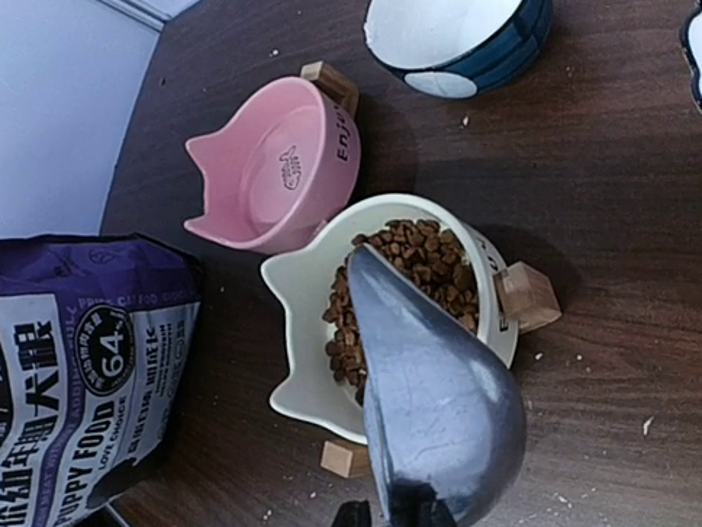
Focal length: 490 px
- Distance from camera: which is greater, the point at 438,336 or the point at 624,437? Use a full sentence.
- Depth comparison of the point at 438,336 and the point at 624,437: the farther is the point at 624,437.
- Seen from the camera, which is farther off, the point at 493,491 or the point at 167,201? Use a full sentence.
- Of the point at 493,491 and the point at 167,201, the one with the larger depth is the point at 167,201.
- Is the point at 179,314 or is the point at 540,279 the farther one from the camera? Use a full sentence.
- Measured from the camera, the farther of the point at 179,314 and the point at 540,279 is the point at 179,314.
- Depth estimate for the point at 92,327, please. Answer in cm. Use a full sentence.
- The point at 92,327 has a depth from the camera of 29.1 cm.
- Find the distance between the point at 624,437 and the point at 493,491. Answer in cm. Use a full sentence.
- The distance of the point at 624,437 from the point at 493,491 is about 14.9 cm.
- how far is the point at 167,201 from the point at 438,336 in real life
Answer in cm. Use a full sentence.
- The point at 438,336 and the point at 167,201 sit about 50.1 cm from each other.
